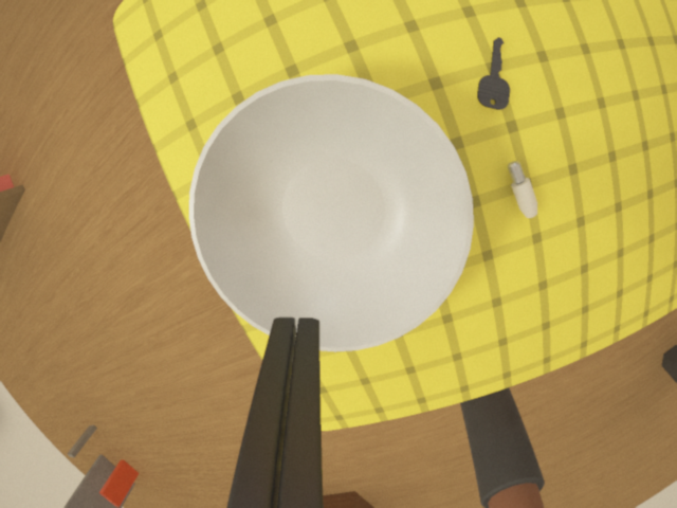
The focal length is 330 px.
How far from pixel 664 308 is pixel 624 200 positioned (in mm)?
146

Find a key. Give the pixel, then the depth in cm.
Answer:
[494,82], 16.7 cm

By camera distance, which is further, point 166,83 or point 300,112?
point 166,83

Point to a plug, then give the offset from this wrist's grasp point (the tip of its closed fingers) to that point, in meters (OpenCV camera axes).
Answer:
(523, 189), offset (0.129, -0.062, 0.081)

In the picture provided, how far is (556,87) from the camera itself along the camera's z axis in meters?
0.163

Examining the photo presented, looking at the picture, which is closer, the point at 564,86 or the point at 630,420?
the point at 564,86

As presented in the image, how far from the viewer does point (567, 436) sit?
1.240 m

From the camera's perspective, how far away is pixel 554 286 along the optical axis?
213mm

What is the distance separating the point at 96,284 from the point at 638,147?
168.4cm

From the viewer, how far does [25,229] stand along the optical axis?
3.762 feet

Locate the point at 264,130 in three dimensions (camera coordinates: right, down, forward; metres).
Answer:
(-0.042, -0.071, 0.175)

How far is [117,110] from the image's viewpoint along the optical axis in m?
0.896

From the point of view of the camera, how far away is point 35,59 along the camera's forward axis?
820 millimetres

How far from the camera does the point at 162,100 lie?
0.195 meters

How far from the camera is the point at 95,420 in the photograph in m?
1.691

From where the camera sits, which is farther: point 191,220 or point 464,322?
point 464,322

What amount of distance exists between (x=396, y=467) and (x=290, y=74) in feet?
5.686

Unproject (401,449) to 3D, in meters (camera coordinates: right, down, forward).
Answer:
(0.297, 0.922, 1.330)

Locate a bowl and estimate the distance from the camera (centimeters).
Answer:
(331,210), 20.8 centimeters

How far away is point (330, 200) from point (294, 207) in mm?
24
